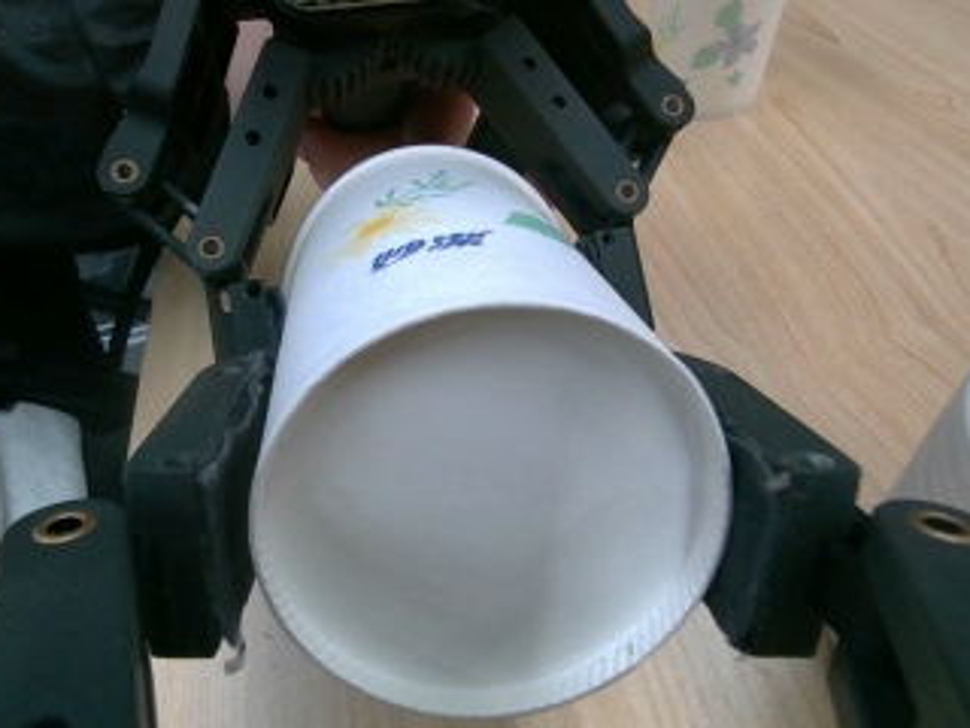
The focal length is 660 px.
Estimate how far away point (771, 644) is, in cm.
7.4
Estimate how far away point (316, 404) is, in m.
0.069
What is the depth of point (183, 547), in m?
0.069
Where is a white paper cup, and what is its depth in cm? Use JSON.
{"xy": [489, 498], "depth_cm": 7.2}
